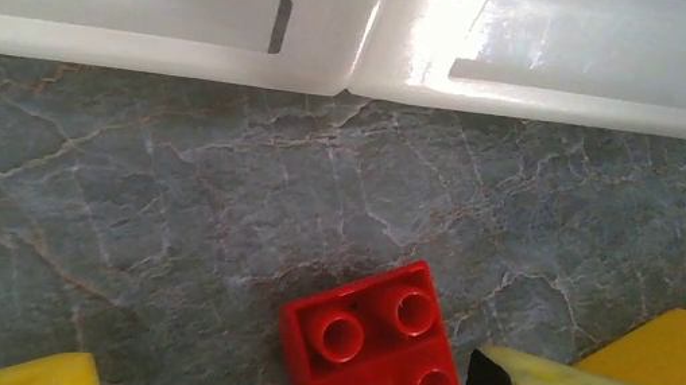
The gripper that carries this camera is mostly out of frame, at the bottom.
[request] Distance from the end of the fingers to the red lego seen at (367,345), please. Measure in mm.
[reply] About 22 millimeters.
